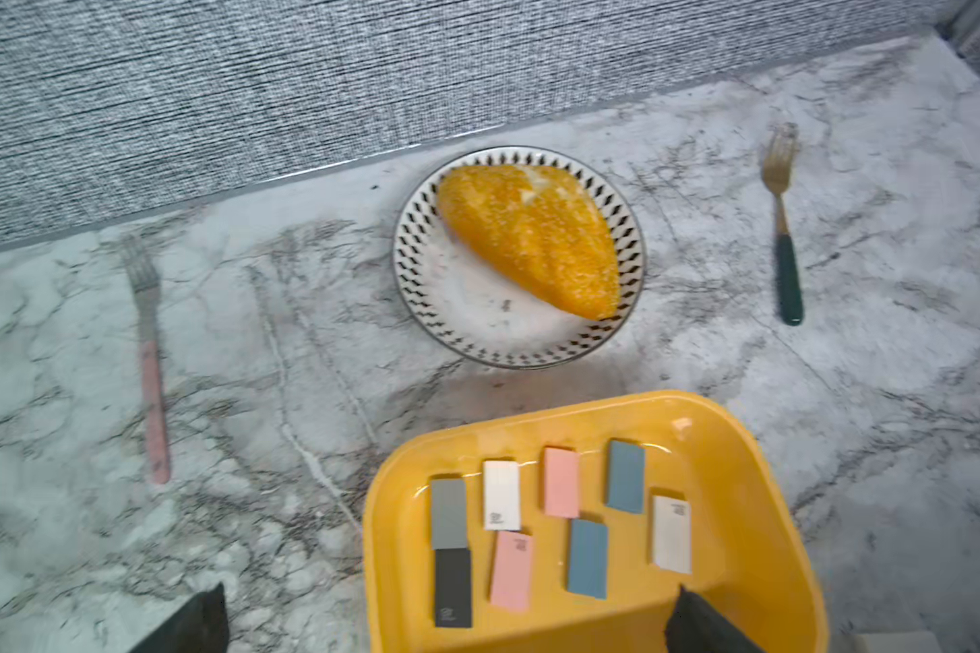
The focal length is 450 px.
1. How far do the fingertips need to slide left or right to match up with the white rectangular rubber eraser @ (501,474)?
Right by 2 inches.
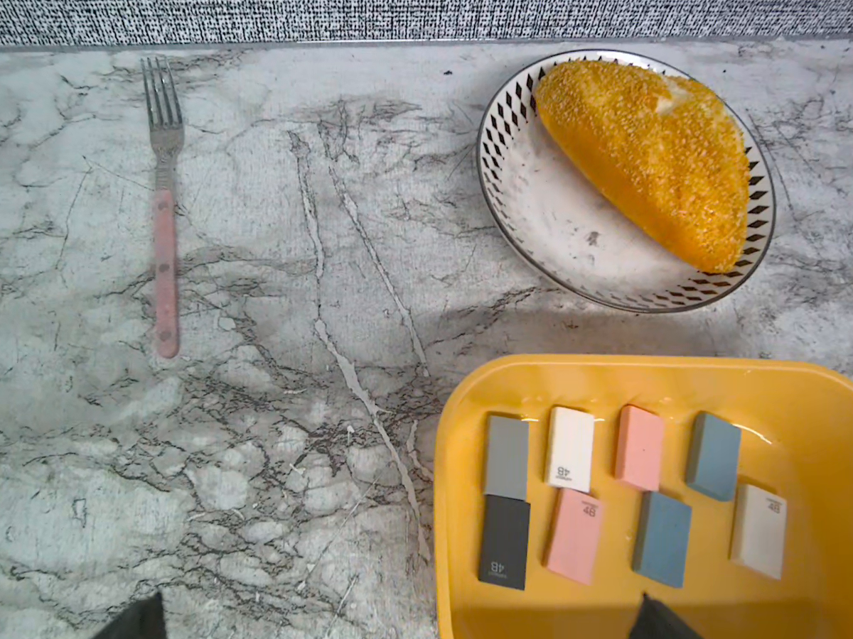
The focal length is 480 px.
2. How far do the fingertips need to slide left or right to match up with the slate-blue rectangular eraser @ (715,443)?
Right by 8 inches.
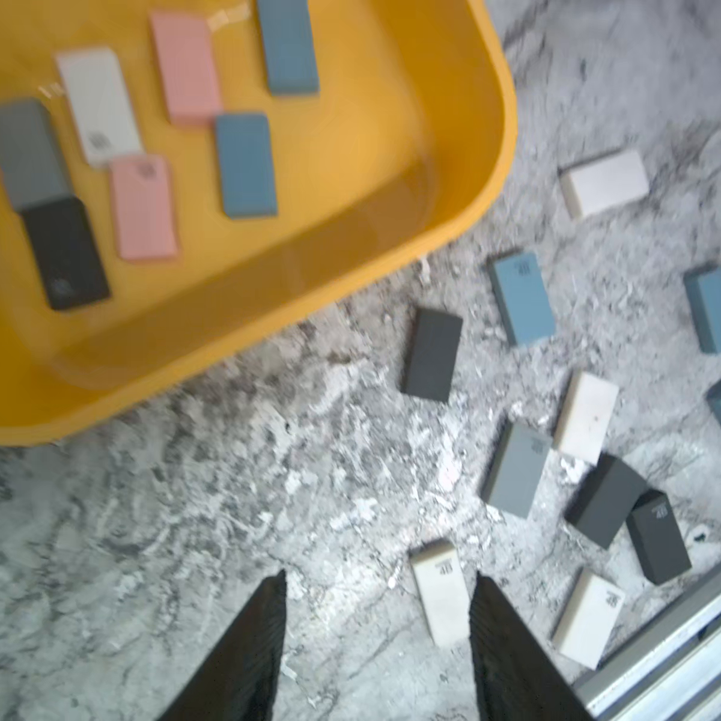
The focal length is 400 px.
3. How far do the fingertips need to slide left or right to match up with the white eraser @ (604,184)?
Right by 5 inches.
